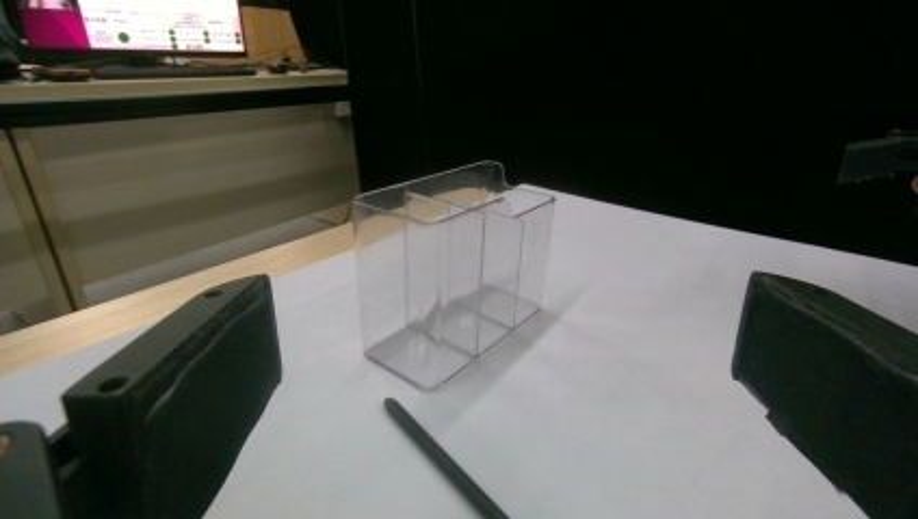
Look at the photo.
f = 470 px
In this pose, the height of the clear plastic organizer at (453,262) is 9.8 cm.
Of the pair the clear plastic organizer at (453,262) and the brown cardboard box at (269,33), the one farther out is the brown cardboard box.
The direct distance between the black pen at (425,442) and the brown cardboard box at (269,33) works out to 216.9 cm.
